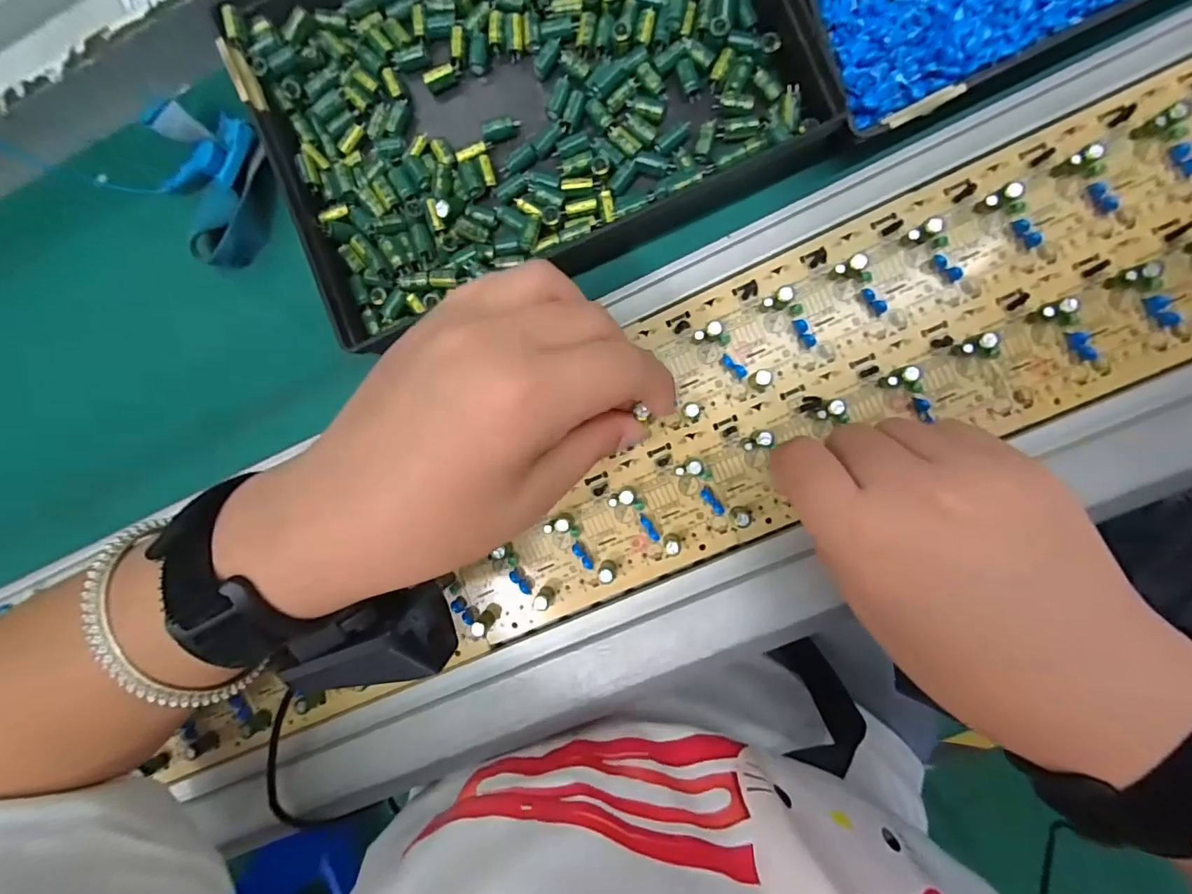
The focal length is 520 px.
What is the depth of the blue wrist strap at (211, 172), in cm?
25.5
